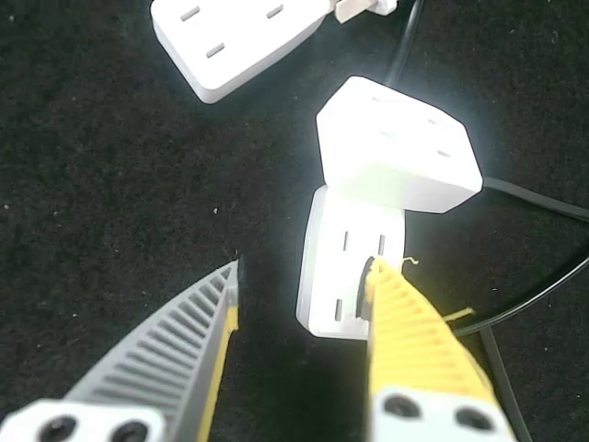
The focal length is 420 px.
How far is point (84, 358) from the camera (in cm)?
13.9
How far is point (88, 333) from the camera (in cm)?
13.9
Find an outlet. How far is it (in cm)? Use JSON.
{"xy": [351, 230], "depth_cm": 13.3}
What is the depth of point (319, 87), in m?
0.152
